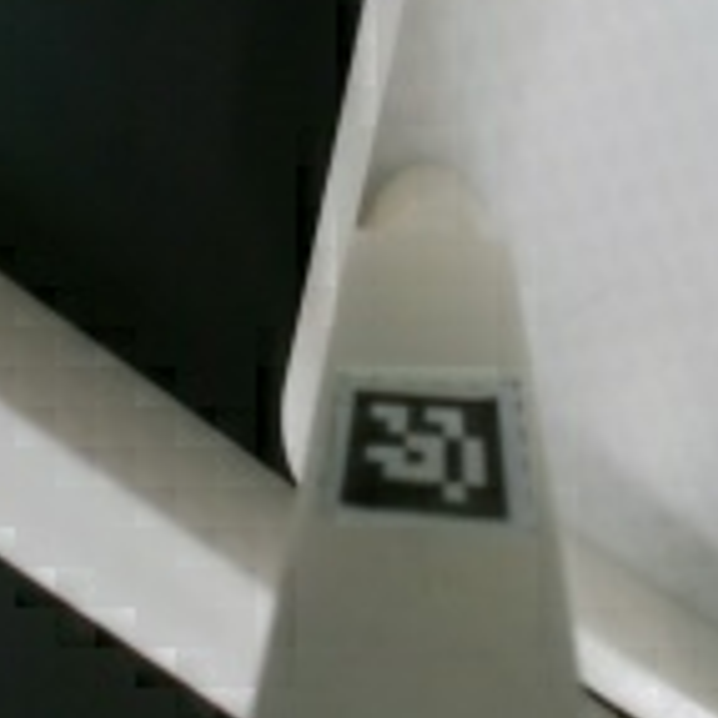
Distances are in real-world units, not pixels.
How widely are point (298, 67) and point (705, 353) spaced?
9.8 centimetres

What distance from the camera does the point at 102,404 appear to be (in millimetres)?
178

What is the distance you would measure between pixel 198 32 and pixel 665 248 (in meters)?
0.105

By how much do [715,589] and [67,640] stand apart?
16.4cm

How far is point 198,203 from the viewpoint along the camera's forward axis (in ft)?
0.593

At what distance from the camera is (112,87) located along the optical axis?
6.95 inches

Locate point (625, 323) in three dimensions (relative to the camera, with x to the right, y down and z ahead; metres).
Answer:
(0.060, -0.004, 0.180)

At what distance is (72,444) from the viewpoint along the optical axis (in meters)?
0.167

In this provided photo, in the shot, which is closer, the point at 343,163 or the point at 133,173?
the point at 343,163

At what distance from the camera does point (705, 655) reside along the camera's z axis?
190 mm

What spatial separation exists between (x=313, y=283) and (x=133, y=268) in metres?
0.053

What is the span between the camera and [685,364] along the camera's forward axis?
0.593 feet

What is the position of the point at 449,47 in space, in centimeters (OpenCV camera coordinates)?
(1.9, -3.7, 16.9)

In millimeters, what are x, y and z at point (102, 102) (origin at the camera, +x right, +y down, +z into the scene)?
(-57, -32, 177)

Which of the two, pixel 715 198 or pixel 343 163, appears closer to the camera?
pixel 343 163

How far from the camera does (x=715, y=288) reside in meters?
0.177

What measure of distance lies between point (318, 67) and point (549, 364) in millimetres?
64

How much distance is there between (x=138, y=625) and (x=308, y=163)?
0.226ft

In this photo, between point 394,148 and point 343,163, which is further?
point 394,148

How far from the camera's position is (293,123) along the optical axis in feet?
0.577

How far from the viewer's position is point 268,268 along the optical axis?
7.21 inches
